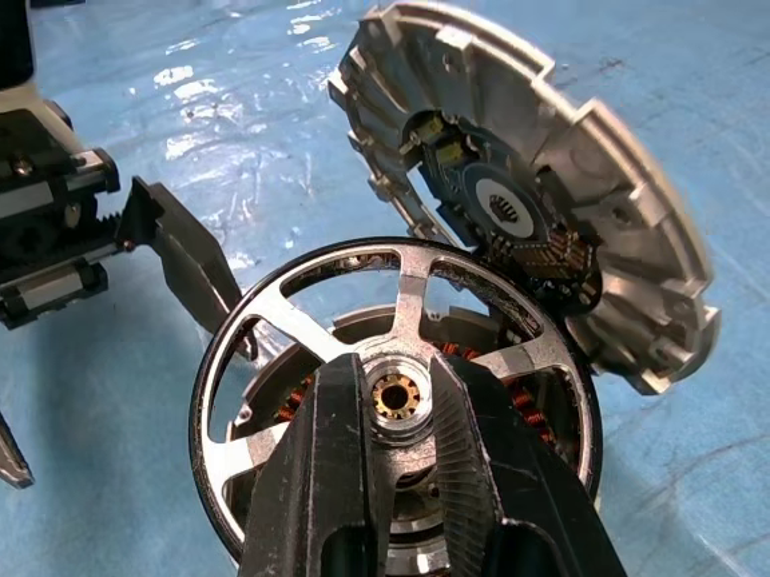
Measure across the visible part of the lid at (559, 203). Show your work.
True size ≈ 9.0 cm
Opposite edges: (349, 48), (719, 321)
Size in the image = √((719 - 349)² + (321 - 48)²) = 460 px
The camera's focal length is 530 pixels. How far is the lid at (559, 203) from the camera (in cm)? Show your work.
Depth = focal length × true size / size in the image = 530 × 9.0 / 460 = 10.4 cm
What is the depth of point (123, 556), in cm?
15.9
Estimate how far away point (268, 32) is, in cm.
44.0
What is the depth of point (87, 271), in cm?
18.2
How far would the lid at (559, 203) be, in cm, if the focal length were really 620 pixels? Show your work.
Depth = focal length × true size / size in the image = 620 × 9.0 / 460 = 12.1 cm
